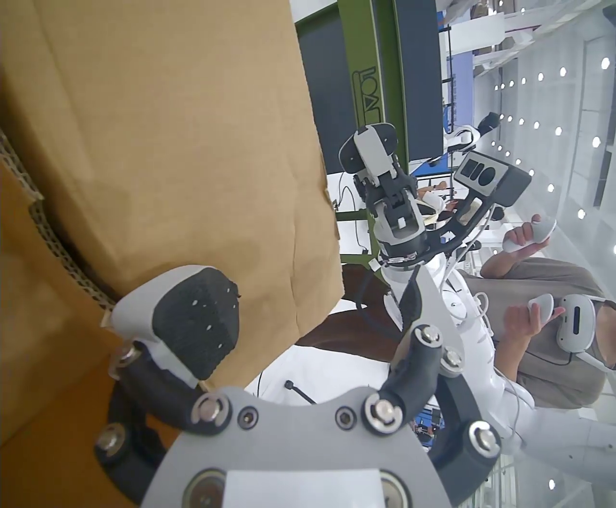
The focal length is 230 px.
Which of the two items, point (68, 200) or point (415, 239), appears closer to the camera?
point (68, 200)

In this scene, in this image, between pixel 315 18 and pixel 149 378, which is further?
pixel 315 18

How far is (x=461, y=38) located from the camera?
3506 millimetres

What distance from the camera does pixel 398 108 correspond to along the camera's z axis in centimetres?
67.9

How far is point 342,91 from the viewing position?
0.738 m

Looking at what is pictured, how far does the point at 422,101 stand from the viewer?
2.918 feet

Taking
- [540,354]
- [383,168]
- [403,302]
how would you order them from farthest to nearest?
[540,354] > [383,168] > [403,302]

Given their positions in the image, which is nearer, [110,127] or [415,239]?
[110,127]

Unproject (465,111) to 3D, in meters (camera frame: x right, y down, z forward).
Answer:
(3.275, -2.868, 4.317)

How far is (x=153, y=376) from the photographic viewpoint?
6.4 cm

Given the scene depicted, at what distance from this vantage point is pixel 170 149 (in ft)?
0.303

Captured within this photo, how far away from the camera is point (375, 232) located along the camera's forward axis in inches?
10.43

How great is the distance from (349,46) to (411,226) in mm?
379

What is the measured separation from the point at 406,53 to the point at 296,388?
75.65 inches

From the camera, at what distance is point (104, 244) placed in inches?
3.23

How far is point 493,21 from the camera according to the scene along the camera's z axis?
3.285 m

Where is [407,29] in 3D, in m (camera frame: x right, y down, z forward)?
(0.406, -0.859, 0.801)

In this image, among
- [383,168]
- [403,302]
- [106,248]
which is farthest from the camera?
[383,168]

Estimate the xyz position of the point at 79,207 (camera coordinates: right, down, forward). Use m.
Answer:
(-0.077, -0.017, 0.075)

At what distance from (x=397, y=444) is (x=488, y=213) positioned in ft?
0.860

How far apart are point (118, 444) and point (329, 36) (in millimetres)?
977

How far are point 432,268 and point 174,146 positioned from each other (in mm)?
284
